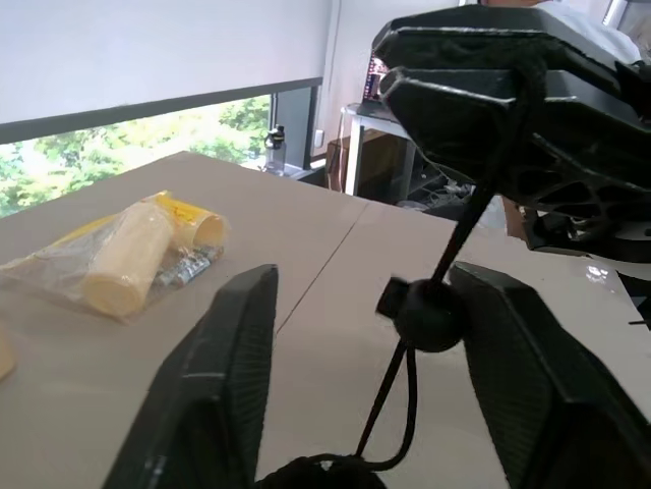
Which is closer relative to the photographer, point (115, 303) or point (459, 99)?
point (459, 99)

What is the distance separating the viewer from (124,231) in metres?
0.390

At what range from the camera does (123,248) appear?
37.2cm

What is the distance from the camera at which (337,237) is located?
0.556 metres

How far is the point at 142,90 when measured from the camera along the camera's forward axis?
822 millimetres

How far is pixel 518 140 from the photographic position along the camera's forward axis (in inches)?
2.78

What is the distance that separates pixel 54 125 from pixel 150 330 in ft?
1.656

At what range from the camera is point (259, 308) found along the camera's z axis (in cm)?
8.1

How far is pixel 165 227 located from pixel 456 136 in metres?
0.395

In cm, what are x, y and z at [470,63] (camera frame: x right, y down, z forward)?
(2.5, -3.1, 6.8)

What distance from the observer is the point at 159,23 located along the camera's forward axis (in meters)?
0.826

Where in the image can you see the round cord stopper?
(426, 313)

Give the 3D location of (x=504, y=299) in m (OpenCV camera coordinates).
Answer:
(0.033, 0.010, 0.074)

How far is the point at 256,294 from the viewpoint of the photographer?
0.080 meters

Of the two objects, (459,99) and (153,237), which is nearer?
(459,99)

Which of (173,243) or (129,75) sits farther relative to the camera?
(129,75)

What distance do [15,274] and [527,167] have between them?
455 millimetres

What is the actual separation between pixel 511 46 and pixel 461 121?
1.5 cm
